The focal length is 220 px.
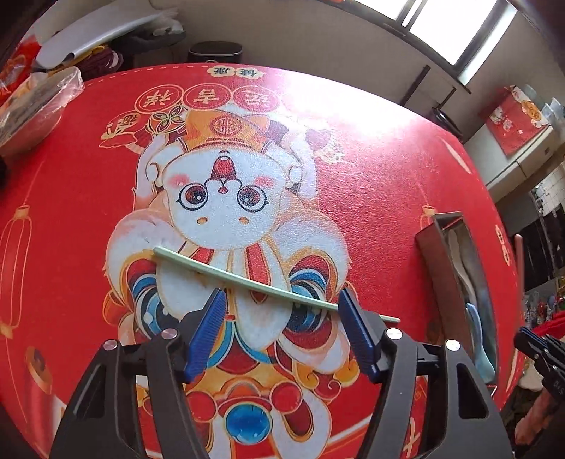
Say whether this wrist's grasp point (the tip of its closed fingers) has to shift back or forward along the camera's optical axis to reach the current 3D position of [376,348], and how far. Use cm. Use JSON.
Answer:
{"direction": "back", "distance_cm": 6.1}

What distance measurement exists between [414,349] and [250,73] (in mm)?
420

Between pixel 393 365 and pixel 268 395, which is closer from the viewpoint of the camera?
pixel 393 365

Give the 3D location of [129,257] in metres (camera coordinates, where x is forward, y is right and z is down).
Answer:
(0.144, -0.122, 0.019)

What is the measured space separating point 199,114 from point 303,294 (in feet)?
0.788

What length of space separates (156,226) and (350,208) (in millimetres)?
189

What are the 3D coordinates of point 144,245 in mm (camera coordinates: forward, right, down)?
(152, -111, 8)

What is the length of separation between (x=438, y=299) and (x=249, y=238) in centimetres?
22.5

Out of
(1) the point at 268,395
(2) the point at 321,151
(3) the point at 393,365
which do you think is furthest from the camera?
(2) the point at 321,151

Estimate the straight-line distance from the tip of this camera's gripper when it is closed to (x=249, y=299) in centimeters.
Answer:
3.9

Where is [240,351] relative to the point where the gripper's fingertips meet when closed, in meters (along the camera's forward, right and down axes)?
(0.009, -0.029, 0.050)

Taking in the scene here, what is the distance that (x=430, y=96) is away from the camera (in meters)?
1.011

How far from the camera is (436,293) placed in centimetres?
20.2

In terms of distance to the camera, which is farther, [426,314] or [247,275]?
[426,314]

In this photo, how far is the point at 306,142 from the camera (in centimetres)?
25.0

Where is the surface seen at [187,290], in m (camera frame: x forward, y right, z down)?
(0.148, -0.069, 0.042)

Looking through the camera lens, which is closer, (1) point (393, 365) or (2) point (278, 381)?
(1) point (393, 365)

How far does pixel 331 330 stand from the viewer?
163 millimetres

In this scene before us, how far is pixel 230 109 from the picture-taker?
0.805 ft

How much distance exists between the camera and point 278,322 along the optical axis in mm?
156

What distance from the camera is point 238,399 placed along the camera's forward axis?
123mm

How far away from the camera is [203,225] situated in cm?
17.3

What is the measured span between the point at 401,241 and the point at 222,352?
0.706ft

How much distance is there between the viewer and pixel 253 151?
0.221m

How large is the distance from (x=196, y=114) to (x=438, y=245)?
1.069ft

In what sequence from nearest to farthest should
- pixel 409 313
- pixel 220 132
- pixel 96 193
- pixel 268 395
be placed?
1. pixel 268 395
2. pixel 96 193
3. pixel 409 313
4. pixel 220 132

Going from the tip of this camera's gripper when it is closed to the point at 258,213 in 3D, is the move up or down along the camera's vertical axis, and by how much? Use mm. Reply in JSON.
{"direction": "up", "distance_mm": 54}
